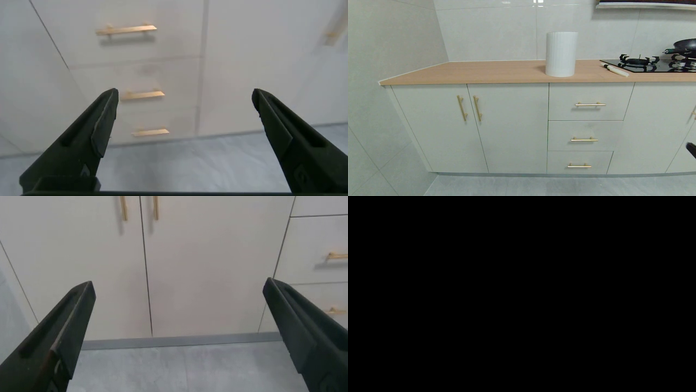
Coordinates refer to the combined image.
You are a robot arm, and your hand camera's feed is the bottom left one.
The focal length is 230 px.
camera range to the double cabinet doors at pixel [140, 252]: 64.4 centimetres
depth to pixel [45, 256]: 61.6 centimetres
real distance the double cabinet doors at pixel [140, 252] to pixel [29, 296]: 37.9 centimetres
distance from pixel [45, 256] to pixel [251, 264]: 60.2 centimetres
d(pixel [17, 277], pixel [260, 273]): 73.6 centimetres
farther one between pixel [260, 273] and pixel [217, 207]: pixel [260, 273]
